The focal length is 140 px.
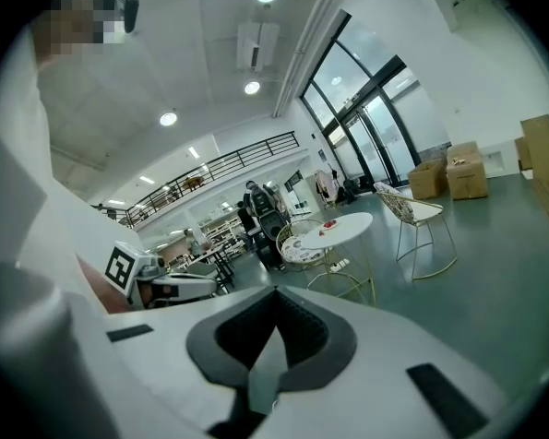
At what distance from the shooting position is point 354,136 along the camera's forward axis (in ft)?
11.516

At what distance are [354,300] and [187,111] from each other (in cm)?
653.1

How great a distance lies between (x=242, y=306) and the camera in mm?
69

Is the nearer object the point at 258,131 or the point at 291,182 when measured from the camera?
the point at 258,131

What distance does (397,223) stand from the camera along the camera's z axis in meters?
1.662

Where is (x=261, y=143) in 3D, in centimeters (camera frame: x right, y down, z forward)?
(-53.7, -309.5, 525.9)

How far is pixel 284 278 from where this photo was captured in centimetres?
196.0

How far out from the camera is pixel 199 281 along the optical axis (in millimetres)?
200

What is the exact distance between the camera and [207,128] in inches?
178.78

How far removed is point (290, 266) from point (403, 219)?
69.99 inches

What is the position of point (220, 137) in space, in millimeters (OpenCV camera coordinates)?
(-2197, -3278, 4963)

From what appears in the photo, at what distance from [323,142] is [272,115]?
8.840ft

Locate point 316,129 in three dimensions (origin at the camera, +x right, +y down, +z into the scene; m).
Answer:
(1.515, -3.342, 4.524)

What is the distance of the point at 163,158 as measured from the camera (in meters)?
4.315

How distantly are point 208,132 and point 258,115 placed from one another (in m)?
2.207

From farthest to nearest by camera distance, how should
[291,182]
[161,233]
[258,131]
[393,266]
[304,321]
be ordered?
1. [291,182]
2. [258,131]
3. [161,233]
4. [393,266]
5. [304,321]

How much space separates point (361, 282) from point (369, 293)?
171mm

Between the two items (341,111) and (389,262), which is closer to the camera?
(389,262)

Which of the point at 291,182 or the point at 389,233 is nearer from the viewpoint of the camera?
the point at 389,233

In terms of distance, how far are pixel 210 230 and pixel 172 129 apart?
13.099ft

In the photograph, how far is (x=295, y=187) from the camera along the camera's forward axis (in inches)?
244.14

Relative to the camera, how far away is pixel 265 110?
5077mm

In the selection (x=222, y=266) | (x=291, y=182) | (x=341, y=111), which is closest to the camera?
(x=222, y=266)
